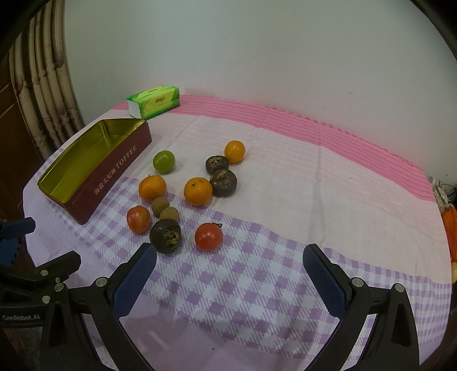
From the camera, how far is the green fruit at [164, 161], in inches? 10.2 in.
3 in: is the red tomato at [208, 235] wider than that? No.
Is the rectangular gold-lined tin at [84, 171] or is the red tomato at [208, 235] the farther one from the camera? The rectangular gold-lined tin.
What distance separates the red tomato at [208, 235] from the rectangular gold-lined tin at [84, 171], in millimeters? 309 mm.
